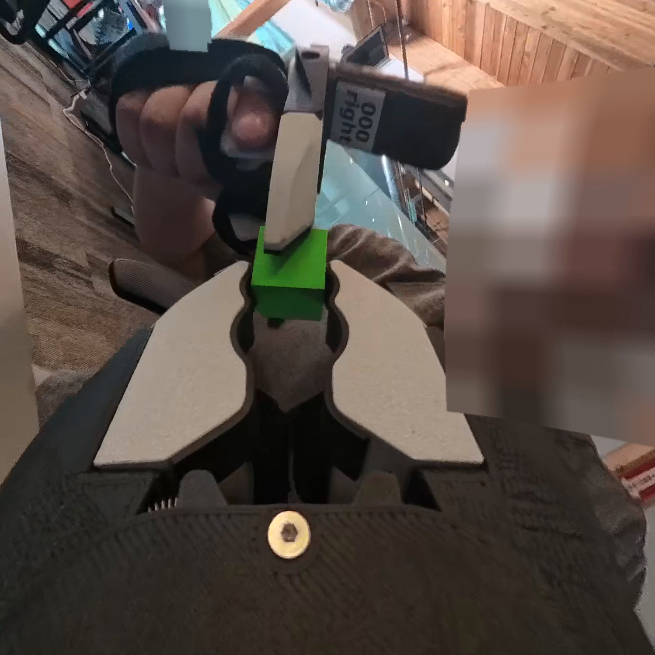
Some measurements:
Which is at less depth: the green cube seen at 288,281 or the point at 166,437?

point at 166,437

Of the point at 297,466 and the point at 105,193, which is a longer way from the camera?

point at 105,193

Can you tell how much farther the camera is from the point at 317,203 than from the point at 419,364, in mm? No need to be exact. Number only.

4208

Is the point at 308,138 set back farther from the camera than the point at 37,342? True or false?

false

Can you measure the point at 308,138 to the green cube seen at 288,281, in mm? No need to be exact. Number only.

54

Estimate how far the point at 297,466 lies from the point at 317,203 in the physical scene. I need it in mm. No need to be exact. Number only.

4325

